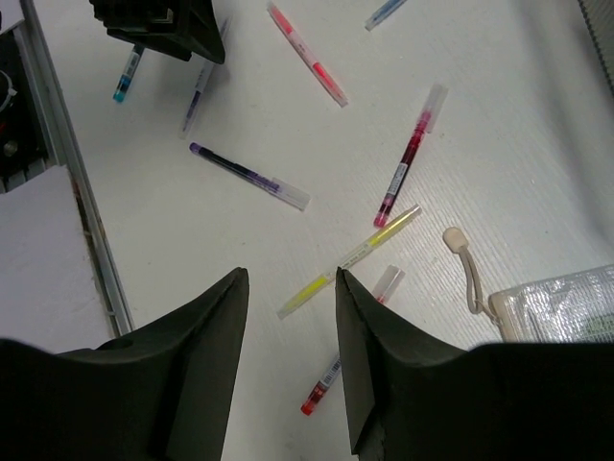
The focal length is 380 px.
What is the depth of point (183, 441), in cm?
7.5
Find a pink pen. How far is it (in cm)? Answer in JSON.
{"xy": [324, 79], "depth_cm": 37.2}
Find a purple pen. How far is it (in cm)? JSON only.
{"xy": [273, 186], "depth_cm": 35.6}
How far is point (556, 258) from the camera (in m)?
0.293
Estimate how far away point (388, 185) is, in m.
0.337
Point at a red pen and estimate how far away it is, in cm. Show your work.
Position in the image: (429, 114)
Edge pixels: (380, 227), (442, 85)
Span in the image = √((442 - 380)² + (227 - 85)²) = 155 px
Real span ≈ 14.5 cm
Distance = focal length × real span / span in the image = 380 × 14.5 / 155 = 35.5 cm
